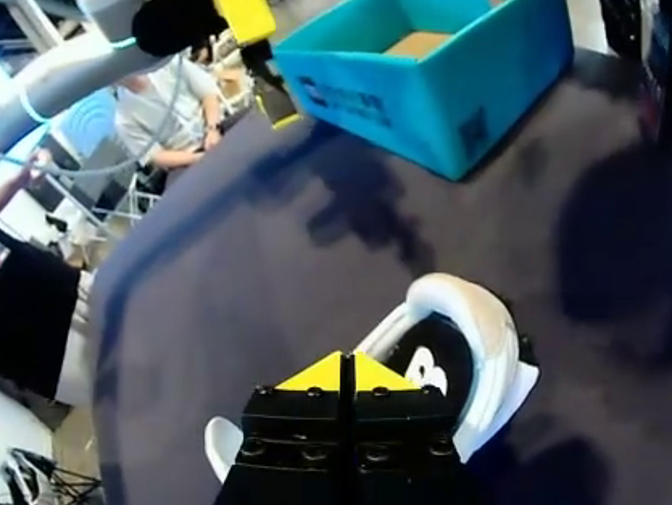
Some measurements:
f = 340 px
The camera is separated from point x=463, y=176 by 32.9 cm.
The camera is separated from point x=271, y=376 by 31.1 cm.
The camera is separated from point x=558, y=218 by 25.0 cm.
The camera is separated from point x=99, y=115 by 225.2 cm.
